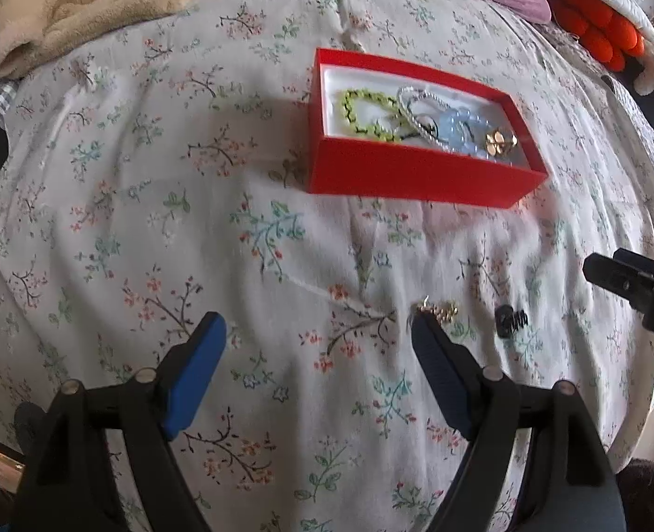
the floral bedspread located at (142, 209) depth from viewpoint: 17.1 cm.
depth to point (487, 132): 18.6 cm.
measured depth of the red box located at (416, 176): 17.1 cm.
